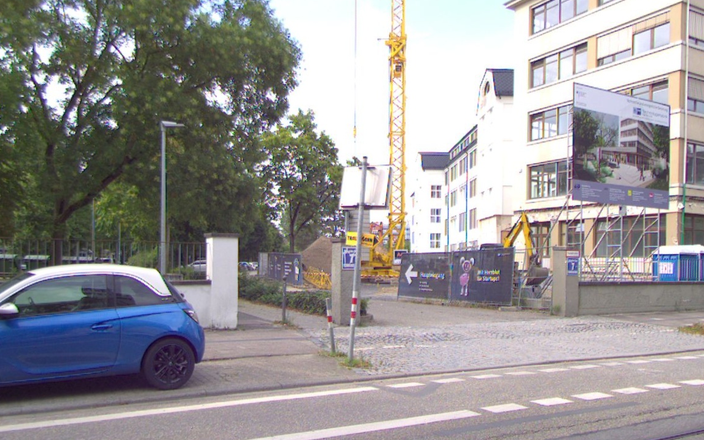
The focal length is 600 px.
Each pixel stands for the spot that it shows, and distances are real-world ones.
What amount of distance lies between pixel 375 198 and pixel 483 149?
54.8 meters

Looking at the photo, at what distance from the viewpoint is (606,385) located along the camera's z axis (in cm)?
750

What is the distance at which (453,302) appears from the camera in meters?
21.3

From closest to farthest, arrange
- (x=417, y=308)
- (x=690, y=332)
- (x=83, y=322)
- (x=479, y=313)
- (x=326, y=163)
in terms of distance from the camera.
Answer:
(x=83, y=322) < (x=690, y=332) < (x=479, y=313) < (x=417, y=308) < (x=326, y=163)

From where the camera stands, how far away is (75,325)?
6.73 metres

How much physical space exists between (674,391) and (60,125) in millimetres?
16617

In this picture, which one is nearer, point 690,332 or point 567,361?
point 567,361

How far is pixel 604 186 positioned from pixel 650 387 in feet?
44.6

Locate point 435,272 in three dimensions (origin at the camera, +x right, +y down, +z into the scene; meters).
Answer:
(3.22, 1.98, 23.45)

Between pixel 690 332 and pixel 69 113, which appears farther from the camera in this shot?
pixel 69 113

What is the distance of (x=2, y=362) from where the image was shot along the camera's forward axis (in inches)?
252

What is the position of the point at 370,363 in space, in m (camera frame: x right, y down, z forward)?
(0.28, 2.09, 9.04)

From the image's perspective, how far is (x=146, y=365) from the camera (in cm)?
721

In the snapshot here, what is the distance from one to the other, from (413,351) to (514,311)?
8.01 m

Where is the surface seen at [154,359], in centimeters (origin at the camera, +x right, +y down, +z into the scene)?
(-239, 162, 719)

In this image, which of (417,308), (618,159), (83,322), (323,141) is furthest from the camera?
(323,141)

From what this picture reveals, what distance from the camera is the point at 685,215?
37.3 metres

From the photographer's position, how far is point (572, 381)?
7.66m

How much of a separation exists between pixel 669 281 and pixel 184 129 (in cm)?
1638

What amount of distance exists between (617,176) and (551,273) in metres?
4.61

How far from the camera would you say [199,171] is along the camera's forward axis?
18048 millimetres

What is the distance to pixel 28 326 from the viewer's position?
648 cm

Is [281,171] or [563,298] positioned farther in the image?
[281,171]
